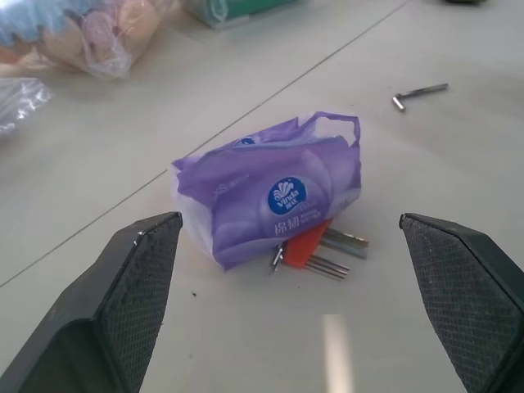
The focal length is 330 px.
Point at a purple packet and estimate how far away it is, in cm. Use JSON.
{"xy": [268, 186], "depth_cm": 21.1}
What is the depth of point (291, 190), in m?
0.216
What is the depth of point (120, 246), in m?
0.072
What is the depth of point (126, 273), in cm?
6.5
